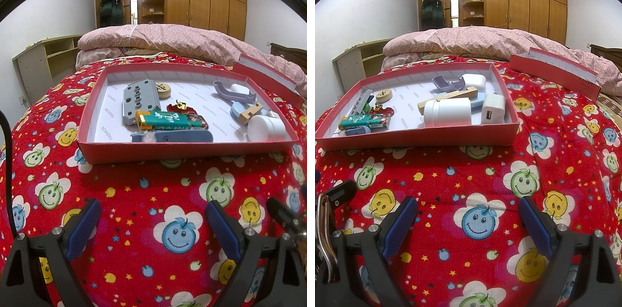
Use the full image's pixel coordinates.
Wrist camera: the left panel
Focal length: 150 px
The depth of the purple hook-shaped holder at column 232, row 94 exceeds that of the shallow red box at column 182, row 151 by seventy-seven millimetres.
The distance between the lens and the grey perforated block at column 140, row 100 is one hundred fifty-six millimetres.
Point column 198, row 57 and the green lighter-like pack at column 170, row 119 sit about six hundred seventy-five millimetres from each other.
